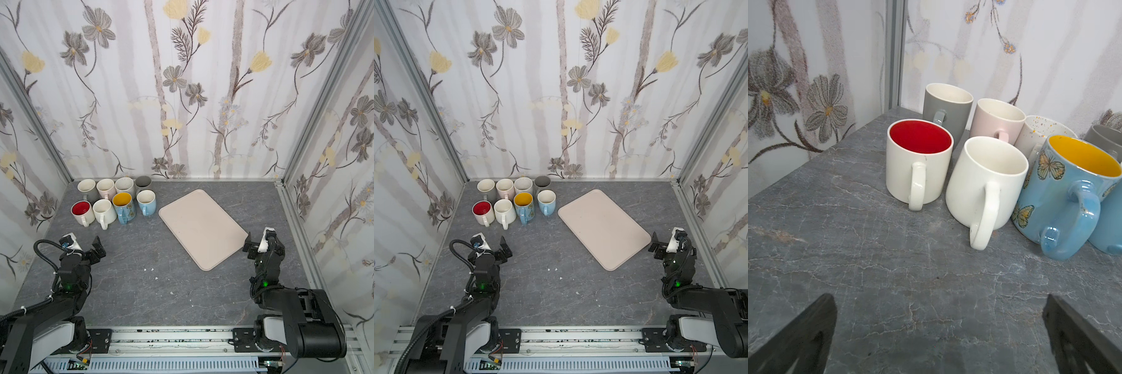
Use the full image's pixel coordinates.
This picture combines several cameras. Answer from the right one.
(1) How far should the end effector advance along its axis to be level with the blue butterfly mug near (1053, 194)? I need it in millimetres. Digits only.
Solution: 139
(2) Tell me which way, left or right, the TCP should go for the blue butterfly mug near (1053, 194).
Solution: right
